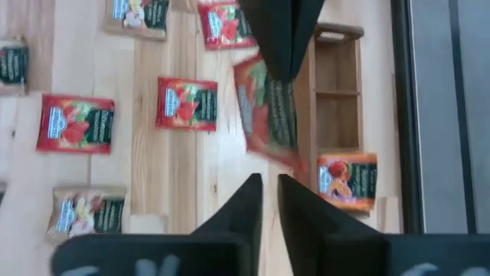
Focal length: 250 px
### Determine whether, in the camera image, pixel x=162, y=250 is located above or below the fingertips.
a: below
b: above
a: below

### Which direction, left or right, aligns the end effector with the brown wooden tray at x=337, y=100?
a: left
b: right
b: right

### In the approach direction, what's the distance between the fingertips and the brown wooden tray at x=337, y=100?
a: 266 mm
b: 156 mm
a: 266 mm

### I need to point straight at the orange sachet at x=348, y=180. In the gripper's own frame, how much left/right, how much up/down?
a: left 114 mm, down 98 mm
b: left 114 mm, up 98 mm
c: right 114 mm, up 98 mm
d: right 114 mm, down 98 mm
d: right 114 mm, down 98 mm

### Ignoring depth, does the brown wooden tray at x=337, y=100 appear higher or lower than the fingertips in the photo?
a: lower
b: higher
b: higher

